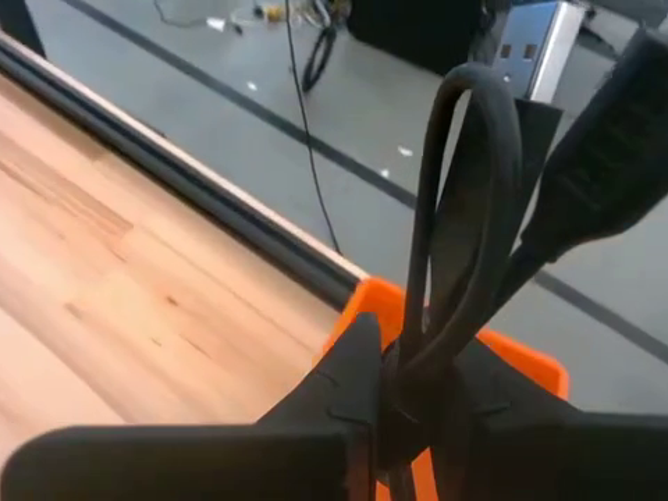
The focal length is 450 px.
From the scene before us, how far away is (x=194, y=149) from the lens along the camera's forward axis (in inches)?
65.26

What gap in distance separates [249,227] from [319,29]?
2.351m

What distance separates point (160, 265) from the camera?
1.021 ft

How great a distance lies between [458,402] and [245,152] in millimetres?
1700

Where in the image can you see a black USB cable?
(469, 195)

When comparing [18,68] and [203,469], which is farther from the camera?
[18,68]

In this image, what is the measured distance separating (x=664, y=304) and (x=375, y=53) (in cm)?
171.1

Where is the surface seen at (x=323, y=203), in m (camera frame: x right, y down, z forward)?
(-0.034, -0.162, 1.577)

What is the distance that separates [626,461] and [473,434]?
0.030m

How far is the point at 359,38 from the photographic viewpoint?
232.8cm

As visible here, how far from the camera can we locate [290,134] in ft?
5.869

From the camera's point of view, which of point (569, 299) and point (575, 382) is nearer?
point (575, 382)

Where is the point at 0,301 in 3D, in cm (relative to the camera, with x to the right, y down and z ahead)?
(-20.0, 3.1, 27.8)

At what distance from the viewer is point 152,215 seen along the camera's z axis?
33.7 centimetres

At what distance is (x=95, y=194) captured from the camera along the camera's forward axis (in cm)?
34.2

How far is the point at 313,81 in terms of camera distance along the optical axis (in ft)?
6.400

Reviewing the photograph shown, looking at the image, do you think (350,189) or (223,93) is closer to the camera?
(350,189)

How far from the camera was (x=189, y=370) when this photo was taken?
0.878 feet

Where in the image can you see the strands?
(425,341)
